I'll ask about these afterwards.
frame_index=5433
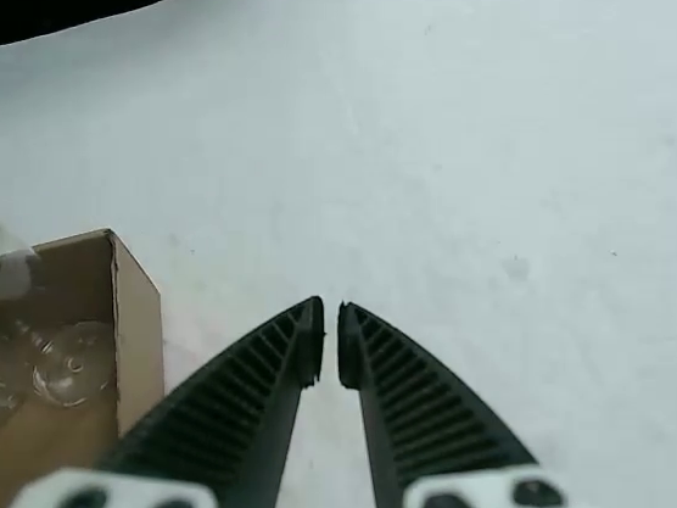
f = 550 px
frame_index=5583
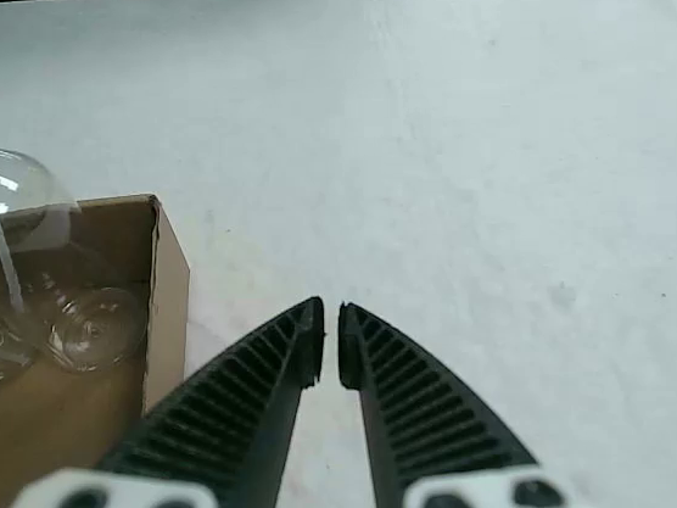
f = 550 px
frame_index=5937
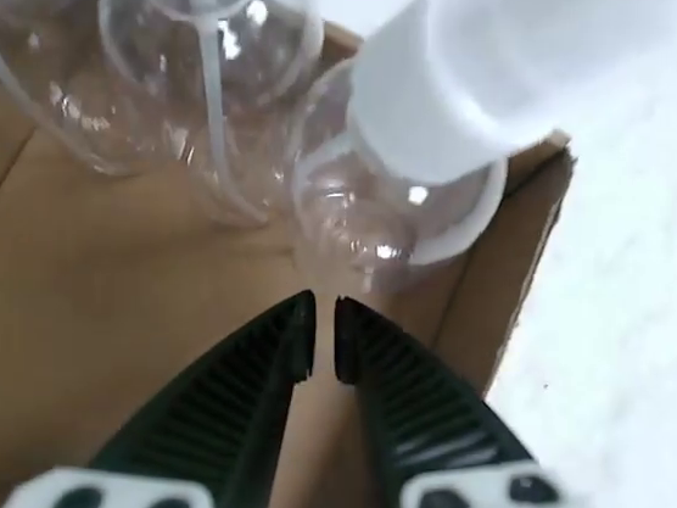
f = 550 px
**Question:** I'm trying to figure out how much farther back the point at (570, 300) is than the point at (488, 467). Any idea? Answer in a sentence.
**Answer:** The point at (570, 300) sits deeper in the scene than the point at (488, 467), by 107mm.

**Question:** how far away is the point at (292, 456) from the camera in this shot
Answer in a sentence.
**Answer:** As far as I can tell, the point at (292, 456) is 174mm from the camera.

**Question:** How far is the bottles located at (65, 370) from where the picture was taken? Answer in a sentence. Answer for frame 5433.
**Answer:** Along the camera's viewing axis, the bottles located at (65, 370) are 260mm out.

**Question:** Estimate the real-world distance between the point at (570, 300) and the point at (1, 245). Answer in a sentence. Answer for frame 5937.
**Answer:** The straight-line distance between the point at (570, 300) and the point at (1, 245) is 193mm.

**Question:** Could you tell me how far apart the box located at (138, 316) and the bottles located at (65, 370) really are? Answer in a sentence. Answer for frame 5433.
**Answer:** As the crow flies, the box located at (138, 316) to the bottles located at (65, 370) is 53mm.

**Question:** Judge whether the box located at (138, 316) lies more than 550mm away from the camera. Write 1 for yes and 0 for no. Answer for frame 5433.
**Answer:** 0

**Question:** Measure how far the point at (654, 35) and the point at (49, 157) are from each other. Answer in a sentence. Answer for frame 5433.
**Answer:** A straight line from the point at (654, 35) to the point at (49, 157) would be 414mm long.

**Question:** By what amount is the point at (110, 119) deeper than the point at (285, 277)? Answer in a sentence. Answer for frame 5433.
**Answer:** The additional distance from the camera to the point at (110, 119), beyond the point at (285, 277), is 101mm.

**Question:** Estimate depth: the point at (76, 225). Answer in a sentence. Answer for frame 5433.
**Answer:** Along the camera's viewing axis, the point at (76, 225) is 323mm out.

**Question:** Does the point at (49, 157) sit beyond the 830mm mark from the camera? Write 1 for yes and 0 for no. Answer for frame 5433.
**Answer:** 0

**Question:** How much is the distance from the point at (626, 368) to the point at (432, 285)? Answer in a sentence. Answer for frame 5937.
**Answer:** The real-world distance between the point at (626, 368) and the point at (432, 285) is approximately 71mm.

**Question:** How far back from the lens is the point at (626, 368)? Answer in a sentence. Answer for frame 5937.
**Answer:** Seen from the camera, the point at (626, 368) lies at a depth of 184mm.

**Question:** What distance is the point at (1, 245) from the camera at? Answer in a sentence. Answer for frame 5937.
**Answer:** Along the camera's viewing axis, the point at (1, 245) is 185mm out.

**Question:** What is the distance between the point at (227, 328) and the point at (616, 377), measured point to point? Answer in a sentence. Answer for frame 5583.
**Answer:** The straight-line distance between the point at (227, 328) and the point at (616, 377) is 172mm.

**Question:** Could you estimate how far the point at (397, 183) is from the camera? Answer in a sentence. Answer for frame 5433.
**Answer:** In camera coordinates, the point at (397, 183) has a depth of 314mm.

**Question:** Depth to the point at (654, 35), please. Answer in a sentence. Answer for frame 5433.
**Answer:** The photo places the point at (654, 35) at a depth of 371mm.

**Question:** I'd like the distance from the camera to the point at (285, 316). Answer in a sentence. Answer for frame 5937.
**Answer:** The point at (285, 316) sits 131mm from the camera.

